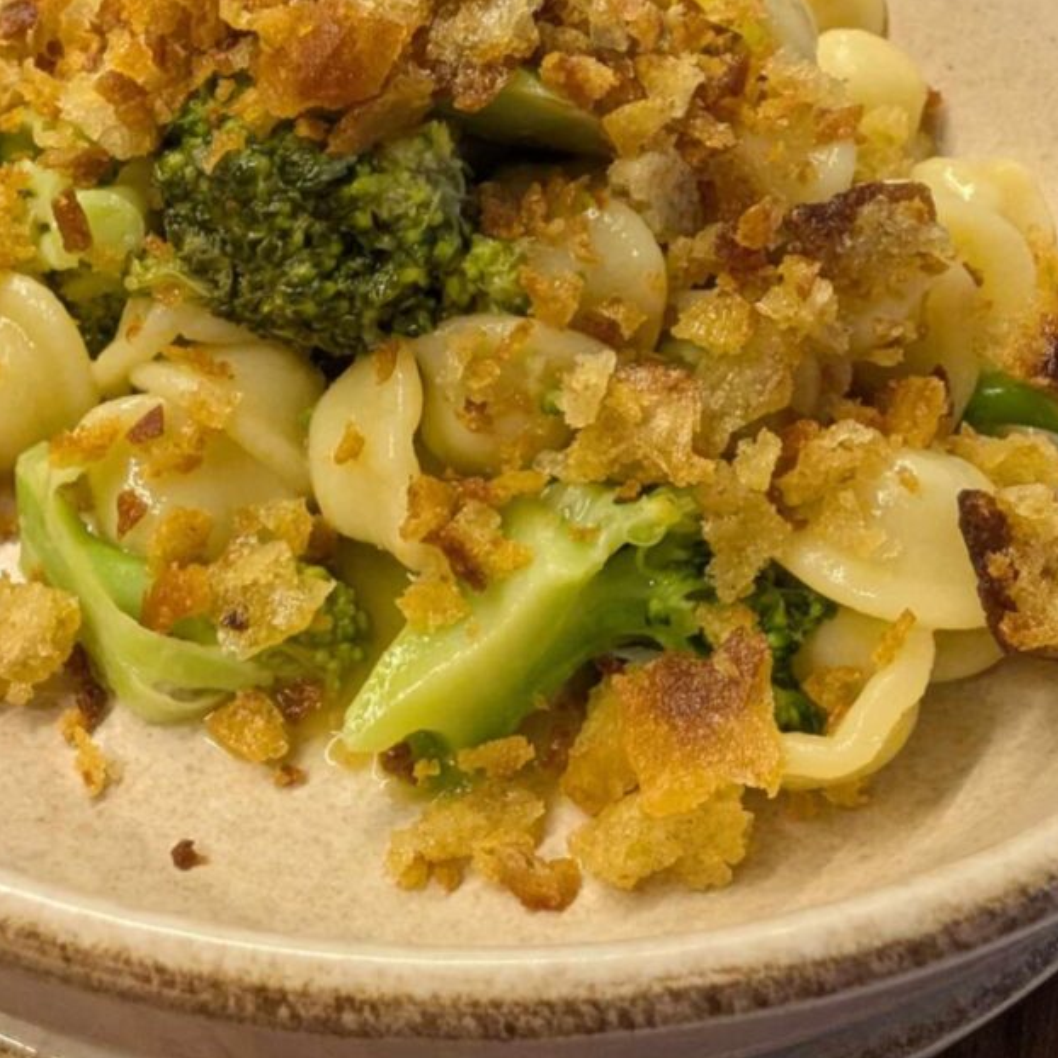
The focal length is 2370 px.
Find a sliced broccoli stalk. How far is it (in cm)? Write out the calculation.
Position in the image: (543, 620)
Opposite edges: (351, 749), (696, 511)
Size in the image = sqrt((696 - 351)^2 + (749 - 511)^2) = 419 px
Actual size ≈ 4.2 cm
Distance from the camera = focal length * actual size / size in the image = 2370 * 4.2 / 419 = 23.8 cm
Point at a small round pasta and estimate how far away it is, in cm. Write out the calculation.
Position in the image: (369, 453)
Opposite edges: (369, 356), (369, 543)
Size in the image = 543 - 356 = 187 px
Actual size ≈ 2.0 cm
Distance from the camera = focal length * actual size / size in the image = 2370 * 2.0 / 187 = 25.3 cm
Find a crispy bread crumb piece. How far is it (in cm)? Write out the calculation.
Position in the image: (485, 846)
Opposite edges: (398, 830), (575, 866)
Size in the image = sqrt((575 - 398)^2 + (866 - 830)^2) = 181 px
Actual size ≈ 1.8 cm
Distance from the camera = focal length * actual size / size in the image = 2370 * 1.8 / 181 = 23.6 cm
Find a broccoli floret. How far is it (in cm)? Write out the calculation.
Position in the image: (324, 235)
Opposite edges: (162, 210), (517, 266)
Size in the image = sqrt((517 - 162)^2 + (266 - 210)^2) = 359 px
Actual size ≈ 3.8 cm
Distance from the camera = focal length * actual size / size in the image = 2370 * 3.8 / 359 = 25.1 cm
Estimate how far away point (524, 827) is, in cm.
23.6
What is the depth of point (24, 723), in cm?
24.7
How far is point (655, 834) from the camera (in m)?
0.227
